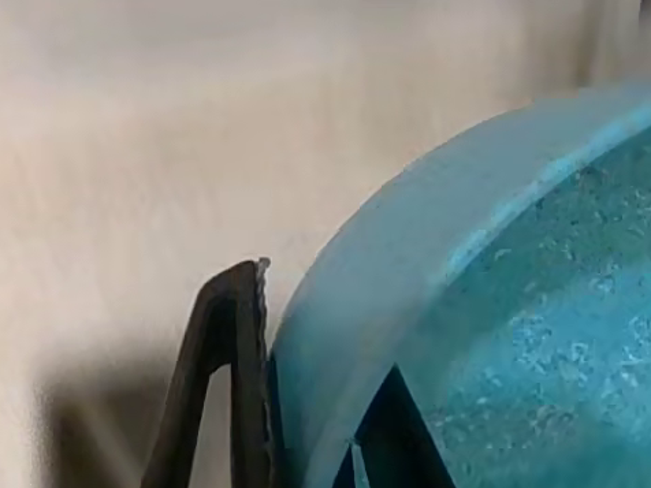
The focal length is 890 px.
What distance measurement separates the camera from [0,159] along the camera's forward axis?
406mm

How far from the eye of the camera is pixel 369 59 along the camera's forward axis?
1.380ft

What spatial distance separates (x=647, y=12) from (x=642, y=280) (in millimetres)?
284

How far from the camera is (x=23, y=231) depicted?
422mm

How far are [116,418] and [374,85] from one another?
0.633 ft

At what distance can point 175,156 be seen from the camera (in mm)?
422

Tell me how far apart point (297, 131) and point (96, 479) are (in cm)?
18.9

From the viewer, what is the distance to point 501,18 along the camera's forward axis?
422mm

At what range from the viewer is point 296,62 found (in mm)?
415

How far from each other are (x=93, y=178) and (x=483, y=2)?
191 millimetres

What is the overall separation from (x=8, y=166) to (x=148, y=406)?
0.473ft

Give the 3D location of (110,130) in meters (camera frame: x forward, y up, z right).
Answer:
(0.411, 0.053, -0.100)

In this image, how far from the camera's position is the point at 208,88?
1.351 feet

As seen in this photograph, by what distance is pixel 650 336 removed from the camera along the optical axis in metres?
0.158

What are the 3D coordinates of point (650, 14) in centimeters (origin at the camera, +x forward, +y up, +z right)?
(40.7, 9.4, 13.2)

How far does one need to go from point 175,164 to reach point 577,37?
0.619 feet

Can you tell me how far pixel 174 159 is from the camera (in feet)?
1.385

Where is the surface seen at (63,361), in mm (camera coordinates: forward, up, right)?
(362, -49, -110)
